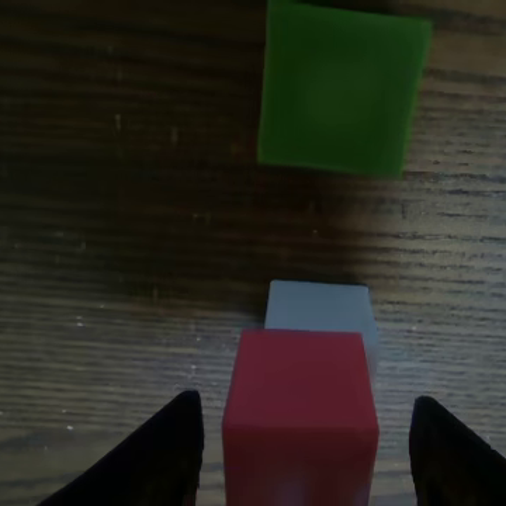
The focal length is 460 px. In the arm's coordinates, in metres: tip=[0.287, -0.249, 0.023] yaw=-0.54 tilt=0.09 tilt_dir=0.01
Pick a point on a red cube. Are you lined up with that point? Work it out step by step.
Red cube: at (300, 401)
Going straight down, the gripper lands at: (301, 422)
Gap right in the image ≈ 0.000 m
Gap up in the image ≈ 0.017 m
Image right, in the arm's axes = (cos(yaw), sin(yaw)) = (cos(-0.54), sin(-0.54)) = (0.858, -0.514)
Image up, in the arm's axes = (-sin(yaw), cos(yaw)) = (0.514, 0.858)
Move = gap right × image right + gap up × image up = 0.000 × (0.858, -0.514) + 0.017 × (0.514, 0.858) = (0.009, 0.015) m
Target = tip + move = (0.287, -0.249) + (0.009, 0.015) = (0.296, -0.234) m
Distance to move = √(0.009² + 0.015²) = 0.017 m
Lined up (within 0.02 m)? 0.017 < 0.02, so yes
